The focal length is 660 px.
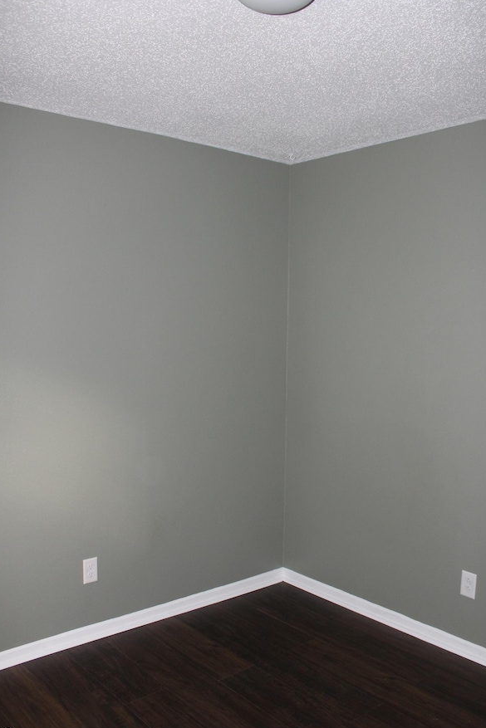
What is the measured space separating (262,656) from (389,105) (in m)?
2.49

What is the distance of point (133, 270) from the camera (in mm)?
3197

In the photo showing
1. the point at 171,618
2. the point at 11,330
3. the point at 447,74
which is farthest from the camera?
the point at 171,618

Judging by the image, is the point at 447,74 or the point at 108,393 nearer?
the point at 447,74

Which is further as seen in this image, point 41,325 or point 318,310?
point 318,310

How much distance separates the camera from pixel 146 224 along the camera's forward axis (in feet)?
10.6

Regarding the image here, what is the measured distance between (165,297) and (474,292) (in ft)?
4.84

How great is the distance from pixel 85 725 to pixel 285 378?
2.09 m

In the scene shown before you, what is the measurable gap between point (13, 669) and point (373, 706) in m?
1.52

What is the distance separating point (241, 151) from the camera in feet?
11.7

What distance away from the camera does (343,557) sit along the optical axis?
11.7ft

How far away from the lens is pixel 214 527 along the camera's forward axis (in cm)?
358

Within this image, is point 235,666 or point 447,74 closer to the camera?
point 447,74

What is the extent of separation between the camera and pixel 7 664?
2847 mm

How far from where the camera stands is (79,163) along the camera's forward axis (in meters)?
2.99

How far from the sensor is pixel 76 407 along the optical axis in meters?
3.04

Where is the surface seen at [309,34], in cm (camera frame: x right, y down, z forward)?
(21, -104, 207)

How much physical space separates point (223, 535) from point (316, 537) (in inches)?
21.0

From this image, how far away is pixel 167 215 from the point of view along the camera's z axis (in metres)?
3.30

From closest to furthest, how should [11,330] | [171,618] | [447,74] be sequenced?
1. [447,74]
2. [11,330]
3. [171,618]

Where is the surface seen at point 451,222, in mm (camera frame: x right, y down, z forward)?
(959, -654, 3036)

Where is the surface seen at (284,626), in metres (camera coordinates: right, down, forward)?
(0.21, 1.32, 3.31)

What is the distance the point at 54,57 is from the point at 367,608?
9.58 ft
